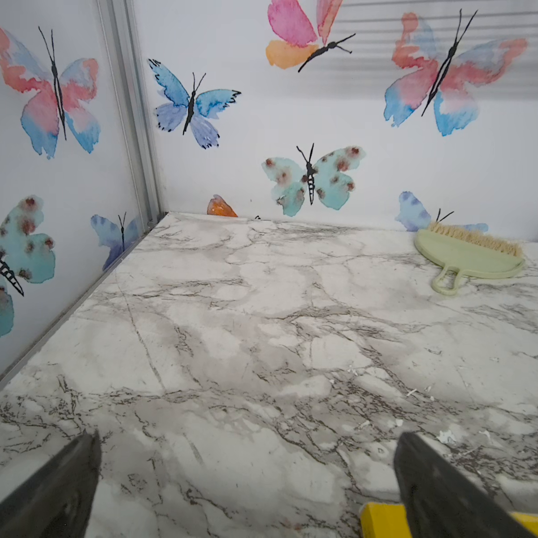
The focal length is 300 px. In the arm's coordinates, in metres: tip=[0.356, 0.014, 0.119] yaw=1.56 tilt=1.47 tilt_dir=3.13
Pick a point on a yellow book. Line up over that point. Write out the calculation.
Yellow book: at (382, 518)
Spot straight below the gripper: below the image
Gap right in the image ≈ 0.081 m
Gap up in the image ≈ 0.018 m
Image right, in the arm's axes = (cos(yaw), sin(yaw)) = (cos(1.56), sin(1.56)) = (0.011, 1.000)
Image up, in the arm's axes = (-sin(yaw), cos(yaw)) = (-1.000, 0.011)
Move = gap right × image right + gap up × image up = 0.081 × (0.011, 1.000) + 0.018 × (-1.000, 0.011) = (-0.017, 0.081) m
New position = tip + move = (0.356, 0.014) + (-0.017, 0.081) = (0.339, 0.095) m
Distance to move = √((-0.017)² + 0.081²) = 0.083 m
Already lined up (within 0.02 m)? 0.083 ≥ 0.02, so no
